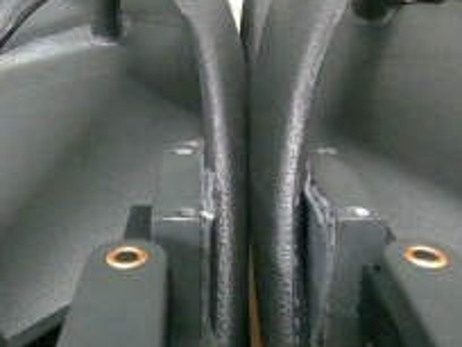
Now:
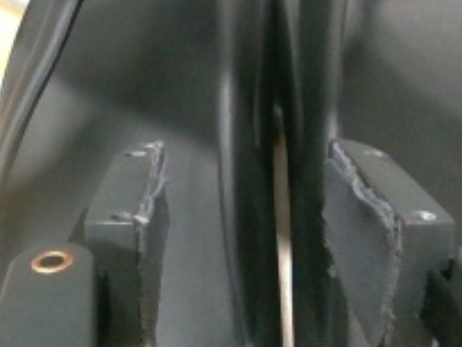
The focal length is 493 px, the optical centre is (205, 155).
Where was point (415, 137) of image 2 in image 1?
out of view
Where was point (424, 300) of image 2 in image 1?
on the gripper
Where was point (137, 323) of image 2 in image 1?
on the gripper
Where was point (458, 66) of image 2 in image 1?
out of view
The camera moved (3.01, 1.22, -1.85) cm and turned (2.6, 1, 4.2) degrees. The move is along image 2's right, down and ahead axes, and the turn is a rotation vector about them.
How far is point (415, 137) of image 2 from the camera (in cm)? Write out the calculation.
Same point in image 1: out of view, so can't triangulate
Depth: about 16.1 cm
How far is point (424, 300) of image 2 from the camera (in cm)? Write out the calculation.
Same point in image 1: it moves with the camera, so can't triangulate
Depth: about 7.3 cm
